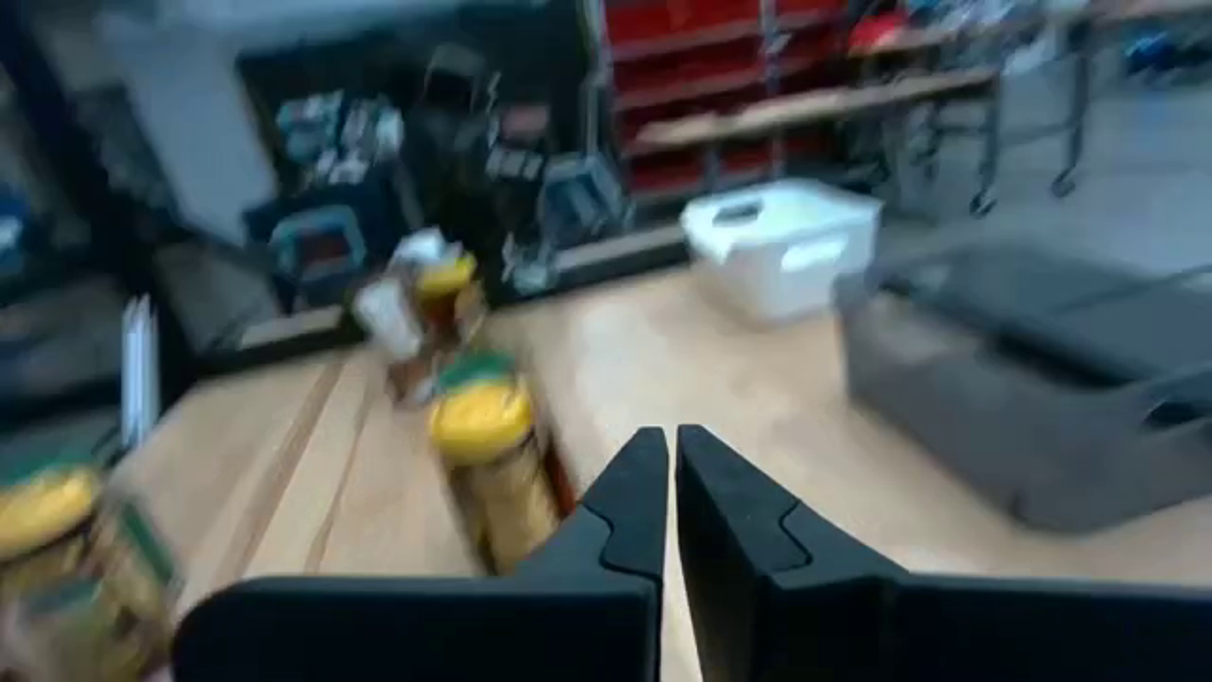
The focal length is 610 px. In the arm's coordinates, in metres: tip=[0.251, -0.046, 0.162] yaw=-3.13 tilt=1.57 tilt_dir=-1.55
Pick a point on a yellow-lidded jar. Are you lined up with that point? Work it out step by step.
Yellow-lidded jar: pixel (481, 419)
Spot straight below the gripper: below the picture
Offset right in the picture: about -0.080 m
Offset up in the picture: about 0.142 m
Picture right, in the arm's axes = (cos(yaw), sin(yaw)) = (cos(-3.13), sin(-3.13)) = (-1.000, -0.012)
Picture up, in the arm's axes = (-sin(yaw), cos(yaw)) = (0.012, -1.000)
Move = offset right * picture right + offset up * picture up = -0.080 * (-1.000, -0.012) + 0.142 * (0.012, -1.000) = (0.082, -0.141) m
New position = tip + move = (0.251, -0.046) + (0.082, -0.141) = (0.333, -0.187) m
Distance to move = sqrt(0.082^2 + (-0.141)^2) = 0.163 m
Lined up (within 0.02 m)? 0.163 >= 0.02, so no
